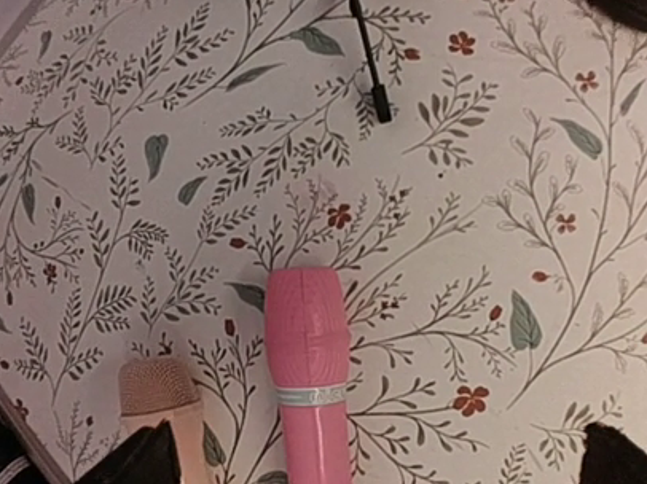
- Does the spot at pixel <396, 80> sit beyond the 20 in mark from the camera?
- Nope.
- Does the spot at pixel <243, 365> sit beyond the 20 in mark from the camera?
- Nope.
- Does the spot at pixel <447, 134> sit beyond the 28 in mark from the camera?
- Nope.
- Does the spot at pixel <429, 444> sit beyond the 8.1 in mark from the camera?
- Yep.
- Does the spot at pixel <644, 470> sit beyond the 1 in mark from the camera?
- Yep.
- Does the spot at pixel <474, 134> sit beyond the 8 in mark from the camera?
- Yep.
